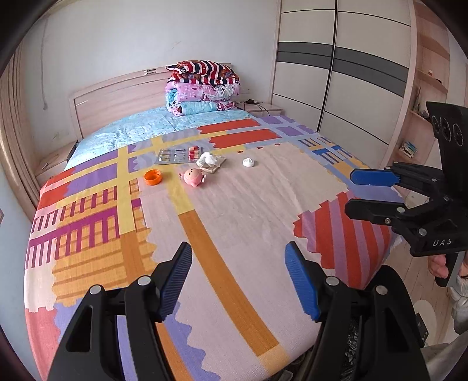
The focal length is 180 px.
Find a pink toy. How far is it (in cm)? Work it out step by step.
Location: (194, 176)
Endpoints: (185, 181), (203, 173)
Size in the image = √((203 - 185)² + (181 - 173)²) = 20 px
Physical size ≈ 3.1 cm
Distance = focal length · physical size / size in the image = 180 · 3.1 / 20 = 27.9 cm
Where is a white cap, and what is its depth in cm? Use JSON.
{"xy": [247, 161], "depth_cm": 32.9}
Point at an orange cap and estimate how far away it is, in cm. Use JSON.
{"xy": [153, 176], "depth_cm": 28.8}
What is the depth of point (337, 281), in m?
0.072
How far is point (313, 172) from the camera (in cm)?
33.8
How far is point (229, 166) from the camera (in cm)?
32.8
